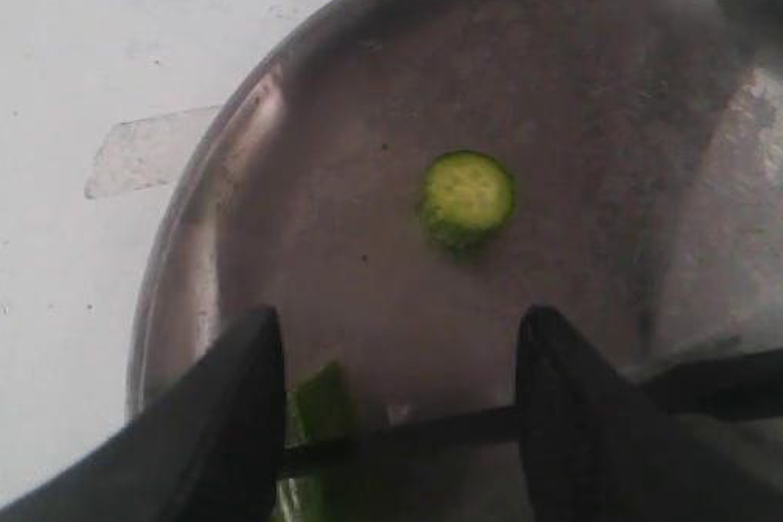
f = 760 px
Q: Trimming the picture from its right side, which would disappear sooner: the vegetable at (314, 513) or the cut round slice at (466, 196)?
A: the cut round slice
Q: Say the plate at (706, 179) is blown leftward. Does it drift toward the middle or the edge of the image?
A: the middle
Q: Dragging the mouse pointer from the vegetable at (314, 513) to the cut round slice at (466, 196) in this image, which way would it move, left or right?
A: right
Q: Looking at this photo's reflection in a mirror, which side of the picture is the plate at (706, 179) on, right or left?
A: left
